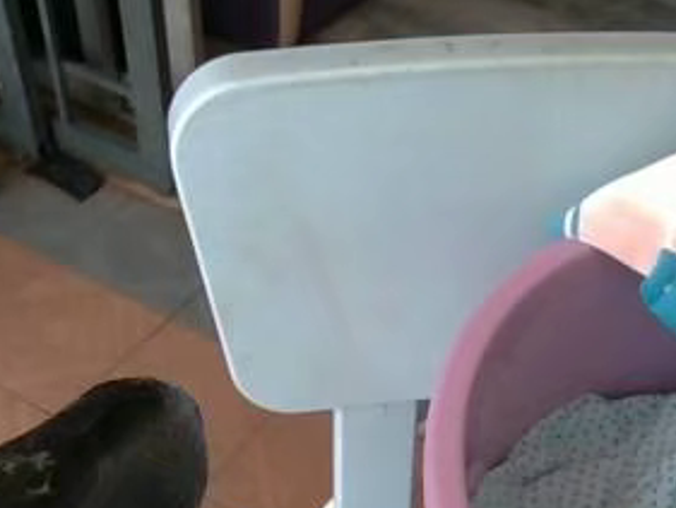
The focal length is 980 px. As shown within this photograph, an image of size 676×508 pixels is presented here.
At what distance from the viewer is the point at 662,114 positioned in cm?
44.3

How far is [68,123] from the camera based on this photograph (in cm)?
129.8

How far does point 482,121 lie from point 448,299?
9.2 cm

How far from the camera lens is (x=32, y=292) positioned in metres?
1.17

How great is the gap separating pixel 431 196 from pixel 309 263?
0.209 ft

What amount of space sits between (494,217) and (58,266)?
2.746 feet

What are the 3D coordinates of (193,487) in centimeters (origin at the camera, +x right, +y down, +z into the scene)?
(-1.5, 2.4, 10.2)

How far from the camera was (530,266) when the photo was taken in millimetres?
404

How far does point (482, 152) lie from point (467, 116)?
0.73 inches

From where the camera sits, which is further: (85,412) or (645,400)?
(645,400)

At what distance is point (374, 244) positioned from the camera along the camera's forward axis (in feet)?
1.49

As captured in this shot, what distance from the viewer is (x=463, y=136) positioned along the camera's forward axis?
435 millimetres

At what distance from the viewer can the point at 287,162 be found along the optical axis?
0.43 m

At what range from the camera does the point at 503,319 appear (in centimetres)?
38.1

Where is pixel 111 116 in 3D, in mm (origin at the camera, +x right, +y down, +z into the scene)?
(-281, -168, 1305)

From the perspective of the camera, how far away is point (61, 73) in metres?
1.26

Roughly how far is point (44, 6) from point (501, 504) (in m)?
0.98

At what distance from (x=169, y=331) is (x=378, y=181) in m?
0.73

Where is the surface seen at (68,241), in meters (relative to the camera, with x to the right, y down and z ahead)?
(-0.318, -0.011, 1.223)

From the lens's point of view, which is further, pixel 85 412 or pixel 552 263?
pixel 552 263
